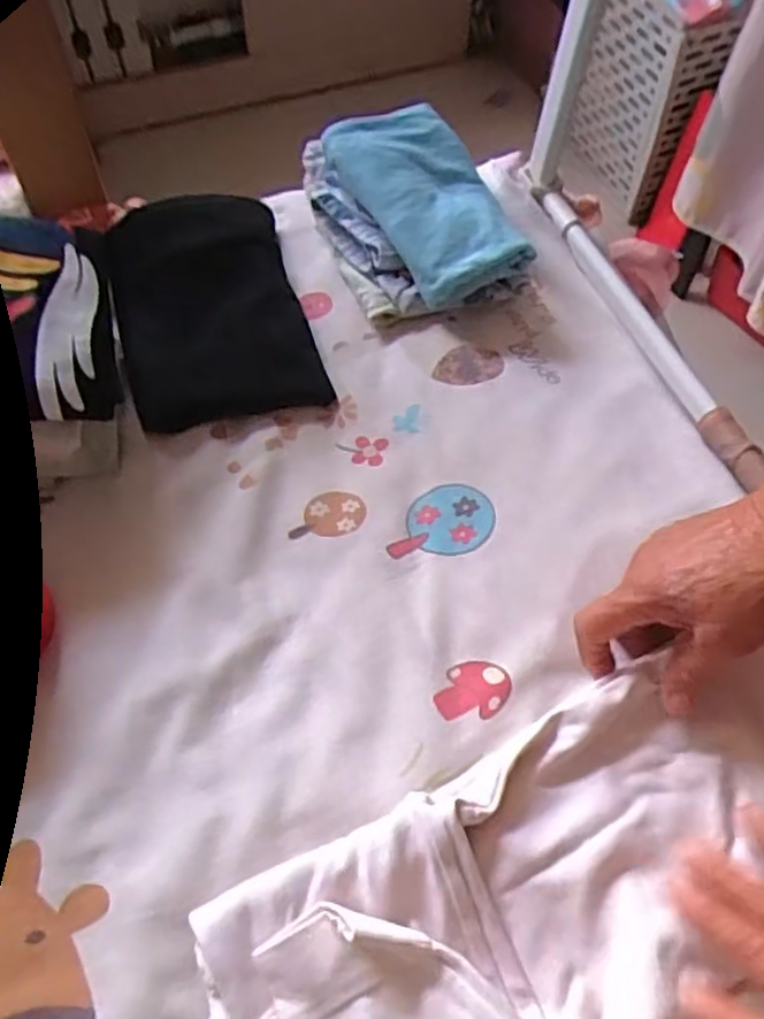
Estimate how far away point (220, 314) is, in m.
0.534
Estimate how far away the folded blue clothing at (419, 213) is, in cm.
59.9
